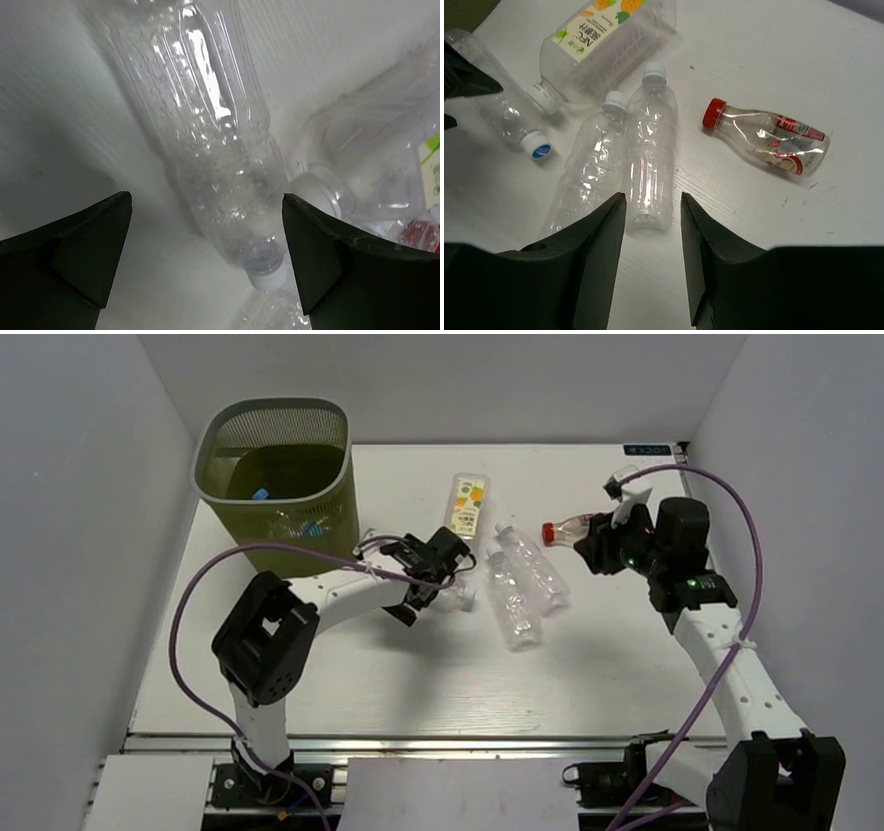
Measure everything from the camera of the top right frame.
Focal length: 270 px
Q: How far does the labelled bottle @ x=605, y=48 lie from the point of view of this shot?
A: 32.6 centimeters.
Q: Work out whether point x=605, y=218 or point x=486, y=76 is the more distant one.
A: Point x=486, y=76.
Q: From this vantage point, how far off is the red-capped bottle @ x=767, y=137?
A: 32.6 centimeters.
